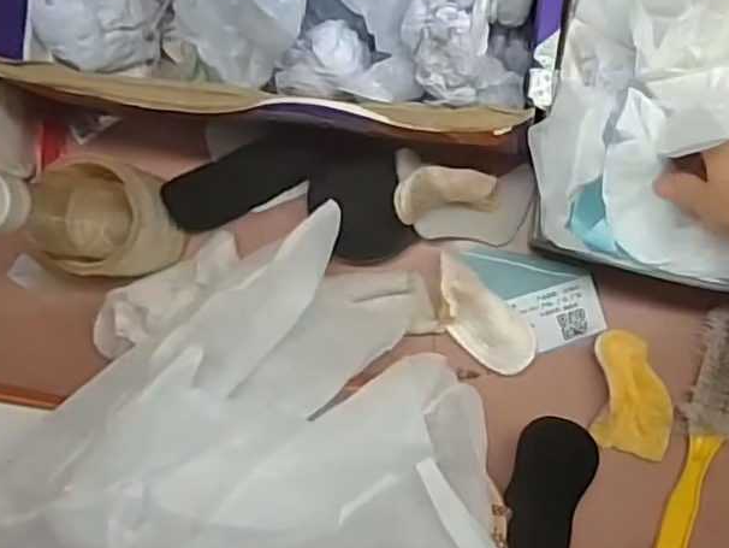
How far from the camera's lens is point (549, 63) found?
0.441 metres

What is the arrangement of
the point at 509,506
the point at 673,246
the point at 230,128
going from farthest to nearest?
the point at 230,128 > the point at 509,506 > the point at 673,246

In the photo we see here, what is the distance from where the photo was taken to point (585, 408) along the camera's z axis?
0.577m

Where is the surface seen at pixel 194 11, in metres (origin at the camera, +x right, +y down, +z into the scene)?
(-0.106, -0.171, 0.509)

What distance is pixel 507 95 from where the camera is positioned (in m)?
0.466

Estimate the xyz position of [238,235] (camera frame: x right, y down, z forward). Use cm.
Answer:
(-9.8, -3.0, 62.2)

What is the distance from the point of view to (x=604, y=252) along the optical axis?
0.486 meters

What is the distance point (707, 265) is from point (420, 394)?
226 millimetres

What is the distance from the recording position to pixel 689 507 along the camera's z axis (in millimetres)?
541

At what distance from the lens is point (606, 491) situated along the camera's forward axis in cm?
56.5

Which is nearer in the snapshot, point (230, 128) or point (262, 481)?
point (262, 481)

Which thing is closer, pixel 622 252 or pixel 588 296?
pixel 622 252

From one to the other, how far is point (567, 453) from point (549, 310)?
0.116 metres

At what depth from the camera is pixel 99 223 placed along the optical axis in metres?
0.610

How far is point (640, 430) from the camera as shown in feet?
1.818

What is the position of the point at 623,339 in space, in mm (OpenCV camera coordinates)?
(216, 54, 565)

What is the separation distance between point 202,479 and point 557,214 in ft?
0.907

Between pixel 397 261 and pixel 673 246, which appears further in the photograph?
pixel 397 261

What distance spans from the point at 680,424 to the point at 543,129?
27.1 cm

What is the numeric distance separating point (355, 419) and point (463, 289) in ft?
0.471

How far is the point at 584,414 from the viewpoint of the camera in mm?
577

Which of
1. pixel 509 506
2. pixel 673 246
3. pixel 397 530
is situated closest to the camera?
pixel 397 530

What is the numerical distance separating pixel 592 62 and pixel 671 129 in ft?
0.276
